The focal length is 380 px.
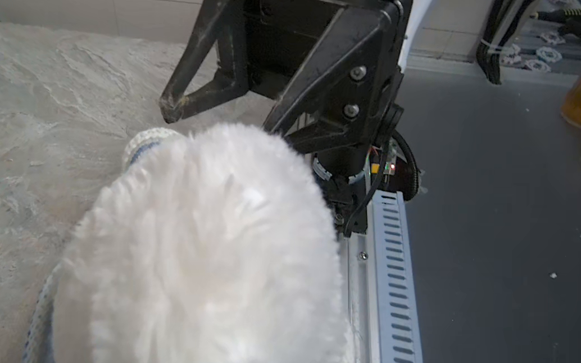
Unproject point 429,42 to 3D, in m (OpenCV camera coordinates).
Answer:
(0.241, -0.237, 0.768)

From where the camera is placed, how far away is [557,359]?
43.8 cm

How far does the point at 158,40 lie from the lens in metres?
0.773

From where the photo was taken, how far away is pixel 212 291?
0.060 metres

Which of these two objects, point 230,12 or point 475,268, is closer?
point 230,12

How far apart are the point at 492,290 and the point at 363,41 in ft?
1.268

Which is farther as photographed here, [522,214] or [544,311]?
[522,214]

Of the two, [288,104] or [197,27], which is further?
[197,27]

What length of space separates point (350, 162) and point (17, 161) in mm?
461

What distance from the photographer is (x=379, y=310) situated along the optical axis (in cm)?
43.3

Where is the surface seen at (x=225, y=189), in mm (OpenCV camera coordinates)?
(-12, 1, 66)

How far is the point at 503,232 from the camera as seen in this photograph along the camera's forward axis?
0.531m

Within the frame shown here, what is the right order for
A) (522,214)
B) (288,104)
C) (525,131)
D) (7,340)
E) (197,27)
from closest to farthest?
(288,104), (197,27), (7,340), (522,214), (525,131)

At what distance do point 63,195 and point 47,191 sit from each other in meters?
0.025

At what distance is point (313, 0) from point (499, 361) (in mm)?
388

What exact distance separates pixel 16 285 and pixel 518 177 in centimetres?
65.8

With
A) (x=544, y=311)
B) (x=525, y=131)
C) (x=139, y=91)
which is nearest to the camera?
(x=544, y=311)

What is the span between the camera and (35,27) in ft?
2.218

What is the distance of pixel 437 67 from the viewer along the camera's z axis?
0.755 metres

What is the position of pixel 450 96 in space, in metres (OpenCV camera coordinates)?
(0.251, -0.130, 0.700)

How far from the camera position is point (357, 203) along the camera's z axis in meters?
0.505

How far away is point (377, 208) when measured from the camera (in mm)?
521
